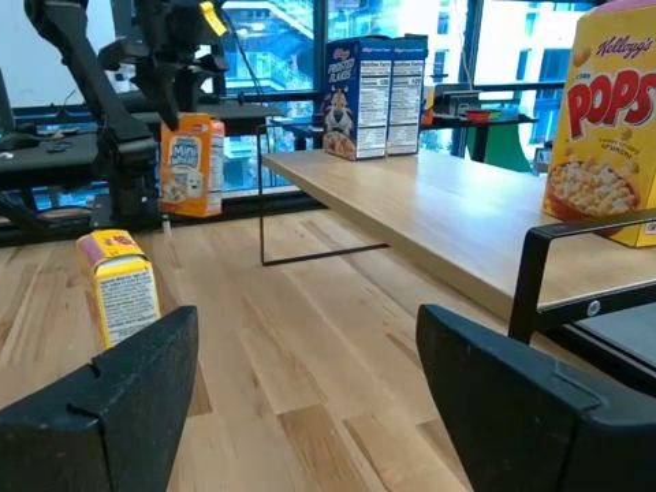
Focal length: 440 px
- To get rid of the part of the yellow cereal box located at (x=625, y=157) with a single half-width crop, which side should I cut away, left or right? Answer in JSON.
- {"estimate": "right"}
- Suppose the yellow cereal box located at (x=625, y=157) gets nudged to the right in the picture; would it end up more centred? Answer in JSON.
- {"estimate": "no"}
